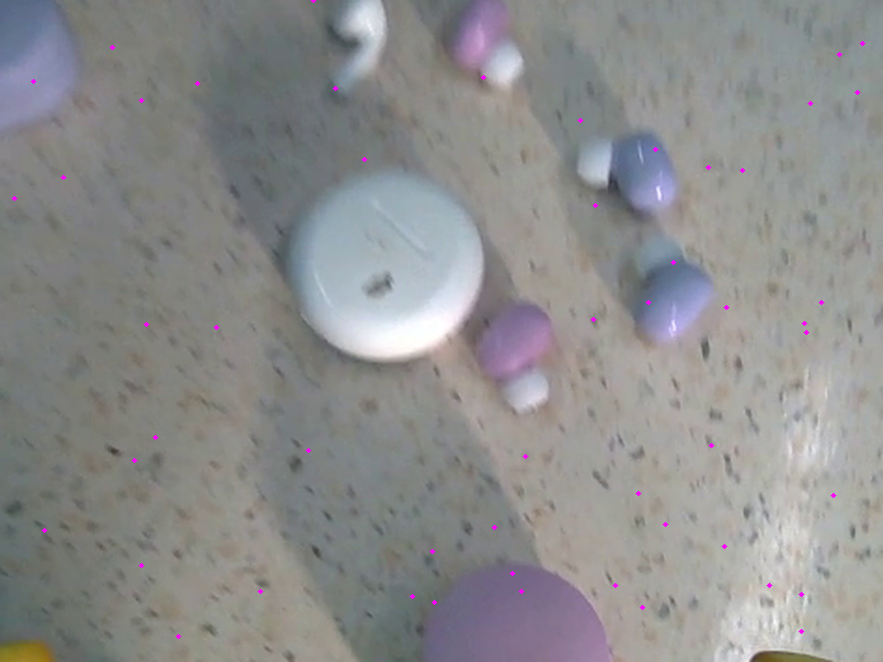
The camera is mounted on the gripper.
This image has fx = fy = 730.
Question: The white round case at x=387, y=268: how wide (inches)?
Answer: 1.9 inches.

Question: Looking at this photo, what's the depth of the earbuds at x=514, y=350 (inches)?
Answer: 7.0 inches.

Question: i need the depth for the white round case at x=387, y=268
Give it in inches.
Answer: 6.9 inches.

